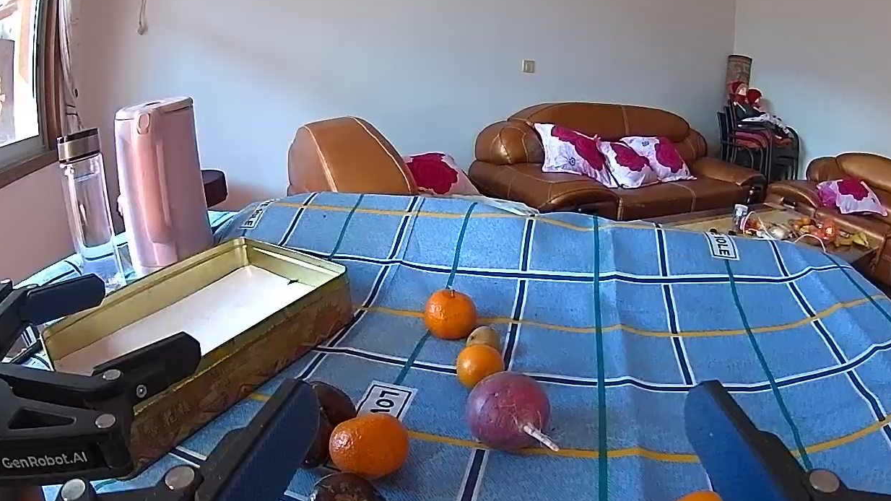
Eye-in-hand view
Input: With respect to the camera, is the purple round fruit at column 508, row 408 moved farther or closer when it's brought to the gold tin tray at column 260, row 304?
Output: farther
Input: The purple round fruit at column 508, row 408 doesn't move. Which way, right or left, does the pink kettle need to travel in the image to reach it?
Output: right
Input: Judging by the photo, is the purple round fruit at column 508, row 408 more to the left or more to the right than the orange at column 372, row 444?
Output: right
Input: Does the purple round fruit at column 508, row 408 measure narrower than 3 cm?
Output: no
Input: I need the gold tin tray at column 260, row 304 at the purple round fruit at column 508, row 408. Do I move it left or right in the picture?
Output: right
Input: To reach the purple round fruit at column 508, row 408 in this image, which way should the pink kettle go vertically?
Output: down
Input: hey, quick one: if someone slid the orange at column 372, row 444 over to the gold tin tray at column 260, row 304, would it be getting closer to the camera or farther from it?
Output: farther
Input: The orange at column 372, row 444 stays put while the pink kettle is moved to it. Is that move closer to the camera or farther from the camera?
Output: closer
